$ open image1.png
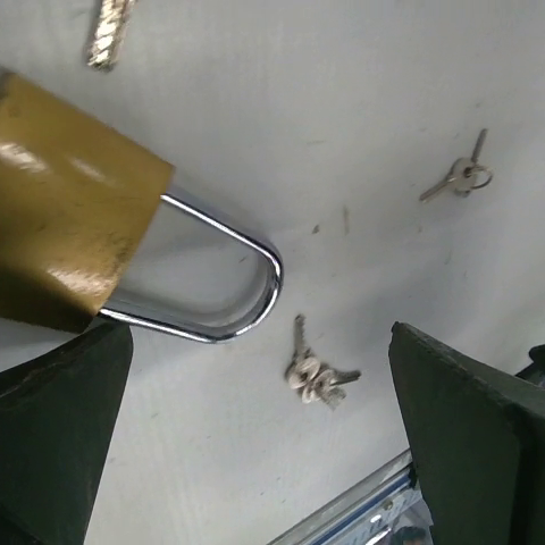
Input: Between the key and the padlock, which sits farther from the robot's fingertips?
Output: the key
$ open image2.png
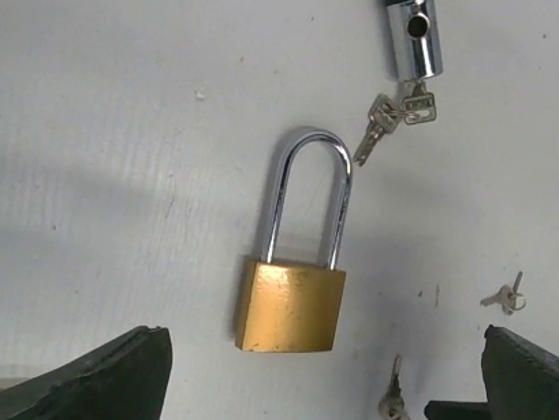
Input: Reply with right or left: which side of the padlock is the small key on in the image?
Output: right
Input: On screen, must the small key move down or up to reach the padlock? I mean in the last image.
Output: down
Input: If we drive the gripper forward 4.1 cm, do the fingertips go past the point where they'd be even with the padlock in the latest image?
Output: no
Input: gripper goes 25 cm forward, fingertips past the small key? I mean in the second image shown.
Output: yes
